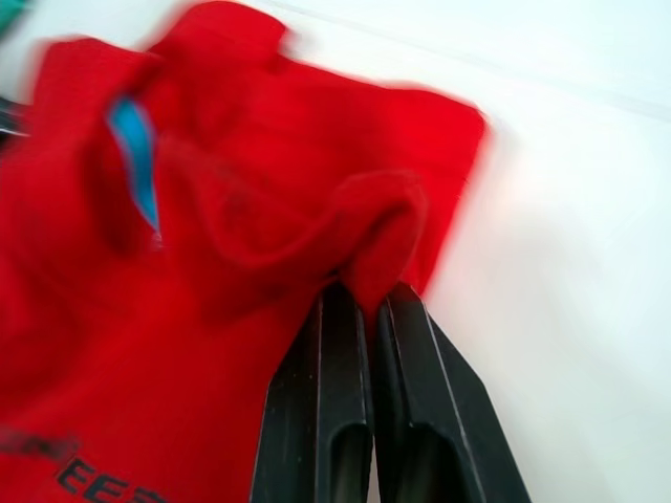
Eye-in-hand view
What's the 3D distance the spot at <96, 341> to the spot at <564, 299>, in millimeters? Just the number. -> 139
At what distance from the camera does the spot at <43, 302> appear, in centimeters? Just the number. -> 12.7
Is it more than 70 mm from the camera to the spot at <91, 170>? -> Yes
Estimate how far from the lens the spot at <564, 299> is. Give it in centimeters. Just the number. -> 11.8
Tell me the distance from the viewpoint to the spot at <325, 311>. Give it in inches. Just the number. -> 2.8
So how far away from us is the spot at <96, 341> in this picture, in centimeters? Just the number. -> 12.2
